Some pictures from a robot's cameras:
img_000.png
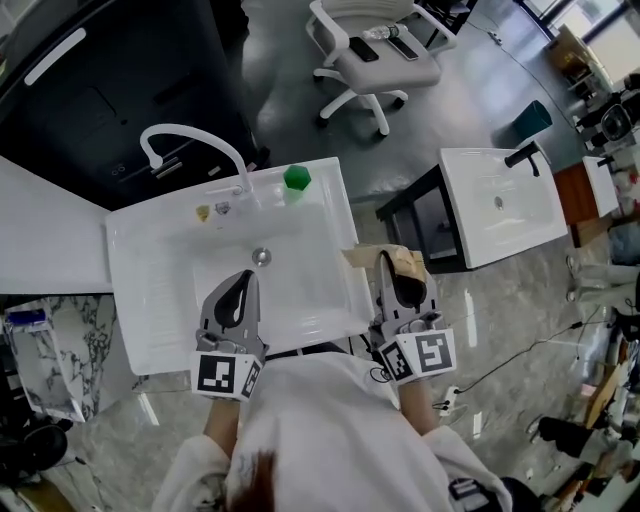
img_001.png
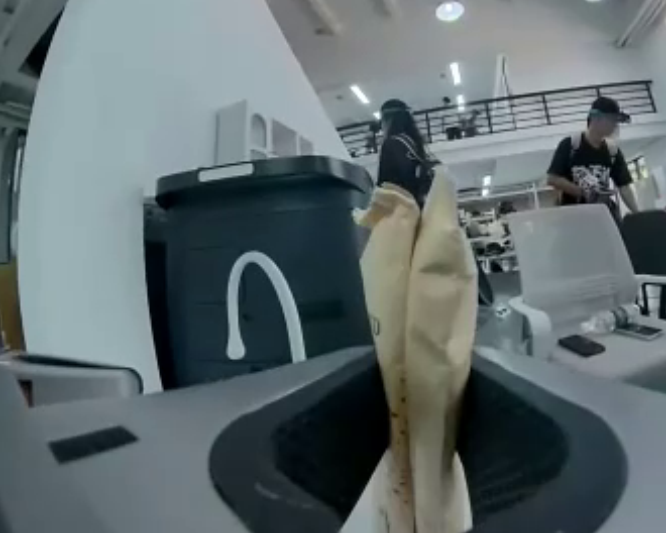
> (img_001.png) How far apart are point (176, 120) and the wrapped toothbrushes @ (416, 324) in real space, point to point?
6.3 feet
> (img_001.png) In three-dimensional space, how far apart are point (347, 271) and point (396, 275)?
1.9 feet
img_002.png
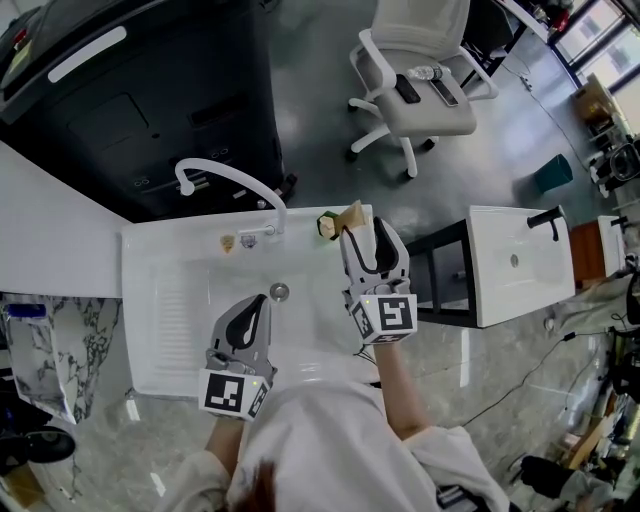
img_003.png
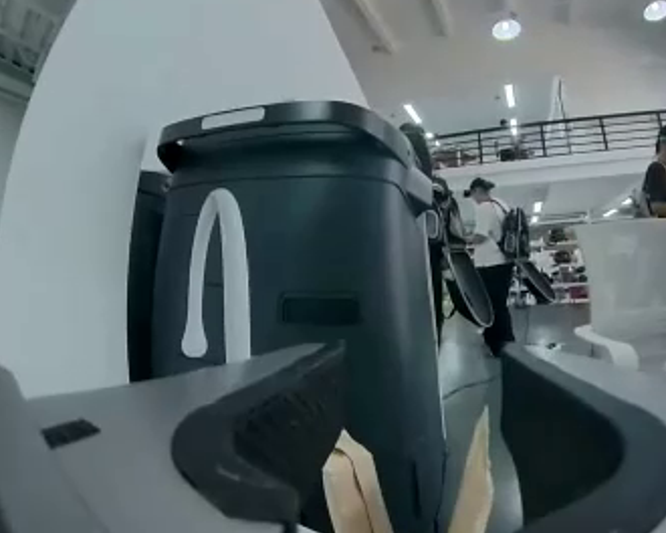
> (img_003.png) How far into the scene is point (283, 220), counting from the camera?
1.7 feet
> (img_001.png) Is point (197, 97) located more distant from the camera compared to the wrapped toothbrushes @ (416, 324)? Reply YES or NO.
YES
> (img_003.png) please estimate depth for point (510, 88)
14.1 feet
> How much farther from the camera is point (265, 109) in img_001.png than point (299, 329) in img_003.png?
5.9 feet
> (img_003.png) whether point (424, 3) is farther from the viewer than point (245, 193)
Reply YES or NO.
YES
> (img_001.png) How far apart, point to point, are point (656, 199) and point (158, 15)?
23.1 feet
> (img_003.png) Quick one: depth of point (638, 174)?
9.9 feet
